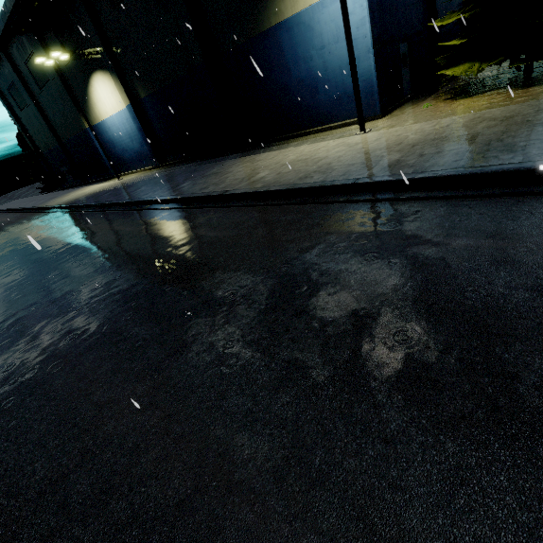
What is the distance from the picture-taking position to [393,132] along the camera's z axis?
964 cm

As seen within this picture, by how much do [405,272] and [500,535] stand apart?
260 centimetres

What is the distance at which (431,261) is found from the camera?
3776 mm

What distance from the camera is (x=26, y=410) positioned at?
12.4 ft

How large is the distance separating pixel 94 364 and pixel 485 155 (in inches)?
291

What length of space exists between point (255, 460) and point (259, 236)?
4499 mm

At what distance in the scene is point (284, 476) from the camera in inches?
86.6

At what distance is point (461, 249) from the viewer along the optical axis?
3.80 metres

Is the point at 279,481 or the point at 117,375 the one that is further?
the point at 117,375

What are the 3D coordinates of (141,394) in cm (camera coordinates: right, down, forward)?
(-143, 135, 339)

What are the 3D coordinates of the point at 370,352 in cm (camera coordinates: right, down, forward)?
(95, 77, 289)

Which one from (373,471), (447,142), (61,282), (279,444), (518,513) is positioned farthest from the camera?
(61,282)

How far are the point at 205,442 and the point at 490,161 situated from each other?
6.19 metres

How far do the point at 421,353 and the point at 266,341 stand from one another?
1.61 metres

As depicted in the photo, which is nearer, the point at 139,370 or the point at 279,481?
the point at 279,481

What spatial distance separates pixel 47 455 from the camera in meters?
3.07

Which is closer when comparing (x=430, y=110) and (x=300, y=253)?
(x=300, y=253)

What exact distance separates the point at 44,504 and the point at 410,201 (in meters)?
6.19

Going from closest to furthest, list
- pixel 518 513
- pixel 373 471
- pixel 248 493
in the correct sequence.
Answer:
pixel 518 513 < pixel 373 471 < pixel 248 493

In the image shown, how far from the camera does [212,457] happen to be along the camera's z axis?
98.3 inches

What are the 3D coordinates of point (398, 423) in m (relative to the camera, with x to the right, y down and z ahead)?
(0.95, 1.13, 2.25)

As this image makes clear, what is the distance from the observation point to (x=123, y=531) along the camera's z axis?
224 cm

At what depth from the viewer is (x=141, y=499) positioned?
2.39 meters
